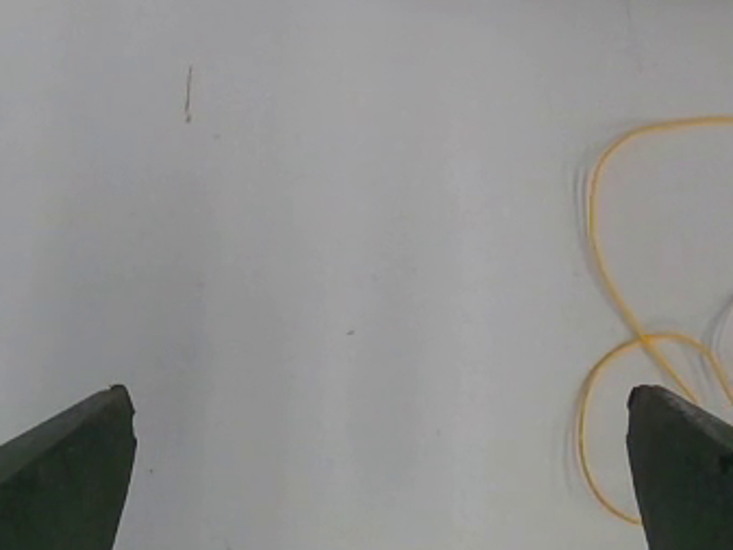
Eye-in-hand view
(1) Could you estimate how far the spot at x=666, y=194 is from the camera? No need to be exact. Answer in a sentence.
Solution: The spot at x=666, y=194 lies at roughly 38 cm from the camera.
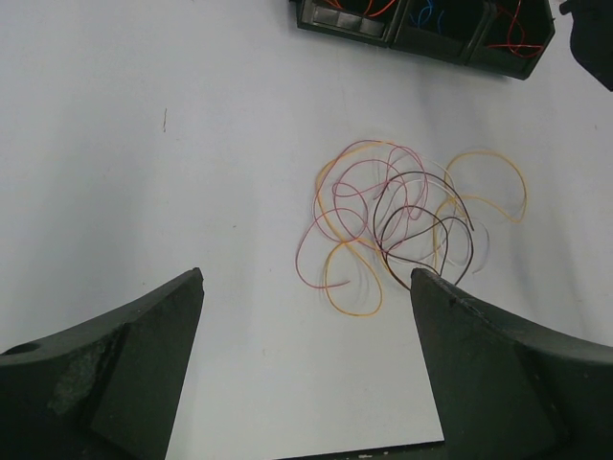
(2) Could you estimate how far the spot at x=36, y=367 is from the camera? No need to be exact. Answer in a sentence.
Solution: The spot at x=36, y=367 lies at roughly 6 cm from the camera.
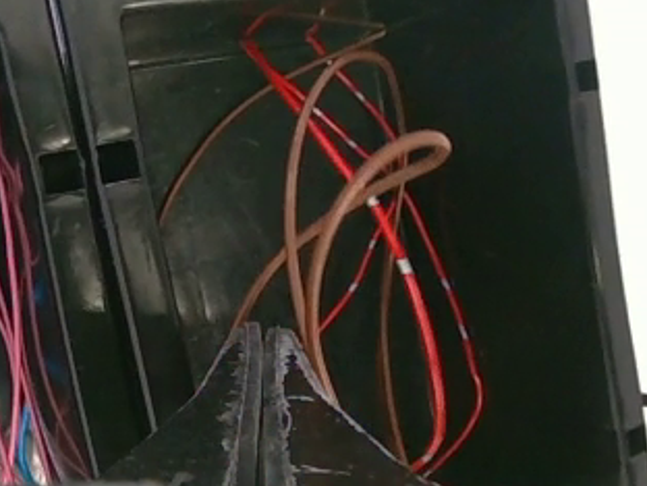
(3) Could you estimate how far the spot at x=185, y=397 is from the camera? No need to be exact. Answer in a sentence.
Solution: The spot at x=185, y=397 lies at roughly 15 cm from the camera.
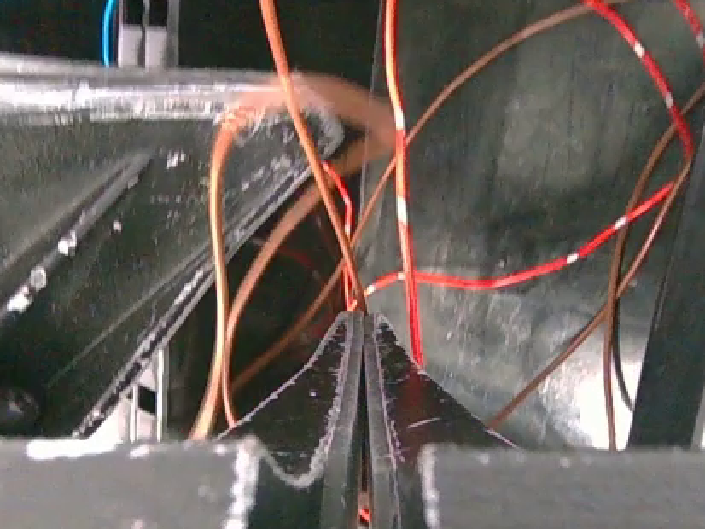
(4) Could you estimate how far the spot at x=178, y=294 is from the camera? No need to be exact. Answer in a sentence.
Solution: The spot at x=178, y=294 lies at roughly 12 cm from the camera.
